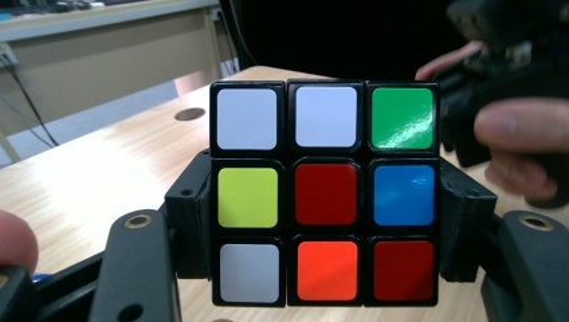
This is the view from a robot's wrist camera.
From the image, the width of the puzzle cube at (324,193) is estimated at 2.4 inches.
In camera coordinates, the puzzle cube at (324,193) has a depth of 3.0 inches.
